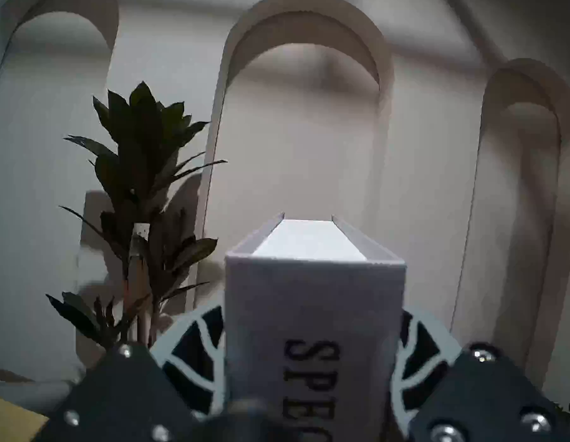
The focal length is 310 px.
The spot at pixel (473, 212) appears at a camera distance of 163 cm.
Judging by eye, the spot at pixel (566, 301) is 149 cm from the camera.
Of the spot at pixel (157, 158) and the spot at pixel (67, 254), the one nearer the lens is the spot at pixel (157, 158).
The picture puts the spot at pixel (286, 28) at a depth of 149 cm.
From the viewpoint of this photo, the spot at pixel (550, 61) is 140 cm away.
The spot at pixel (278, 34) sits 149 cm from the camera.
